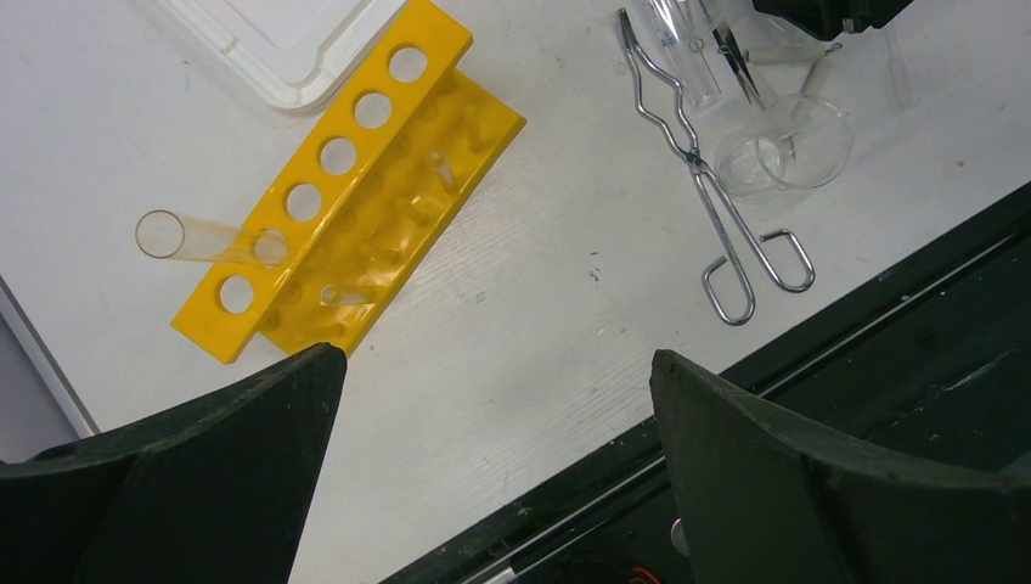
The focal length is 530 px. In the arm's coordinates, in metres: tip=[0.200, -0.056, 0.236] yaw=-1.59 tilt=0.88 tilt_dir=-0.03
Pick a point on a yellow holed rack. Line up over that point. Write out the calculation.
Yellow holed rack: at (320, 276)
Where the gripper would land: (502, 321)
Gap right in the image ≈ -0.126 m
Gap up in the image ≈ 0.031 m
Image right, in the arm's axes = (cos(yaw), sin(yaw)) = (cos(-1.59), sin(-1.59)) = (-0.019, -1.000)
Image up, in the arm's axes = (-sin(yaw), cos(yaw)) = (1.000, -0.019)
Move = gap right · image right + gap up · image up = -0.126 · (-0.019, -1.000) + 0.031 · (1.000, -0.019) = (0.033, 0.125) m
Goal = tip + move = (0.200, -0.056) + (0.033, 0.125) = (0.233, 0.069) m
Length of the move = √(0.033² + 0.125²) = 0.129 m
Lined up before the move (within 0.02 m)? 0.129 ≥ 0.02, so no
